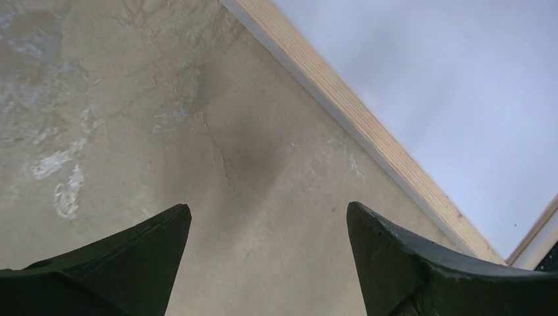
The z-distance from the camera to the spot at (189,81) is 0.172 meters.
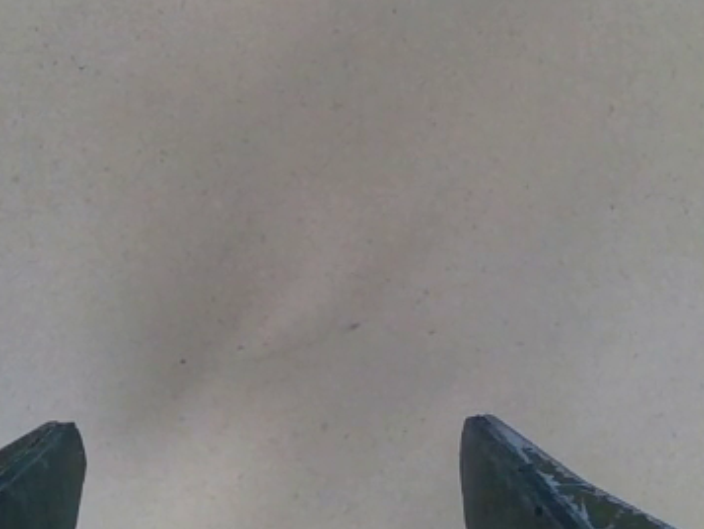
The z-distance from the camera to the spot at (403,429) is 0.229 meters.
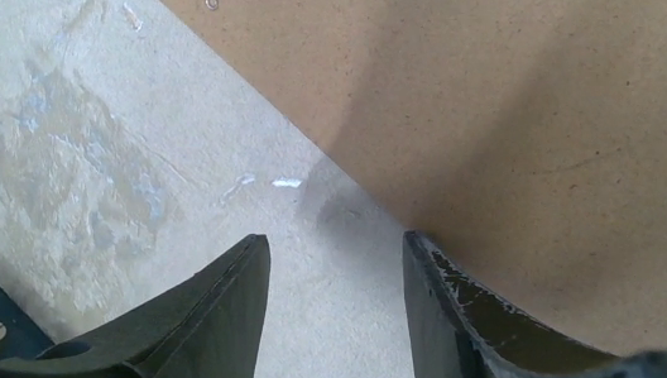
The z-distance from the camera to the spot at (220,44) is 0.159 meters.
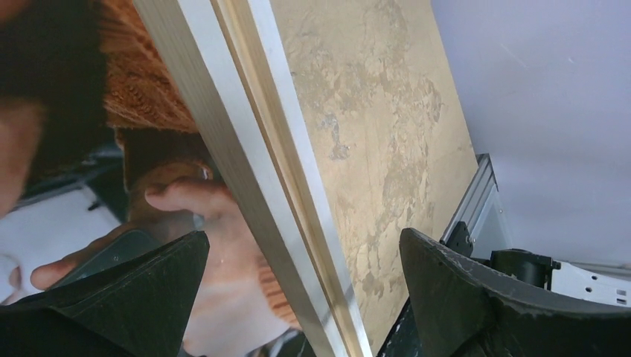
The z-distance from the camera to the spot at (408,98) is 0.481 meters.
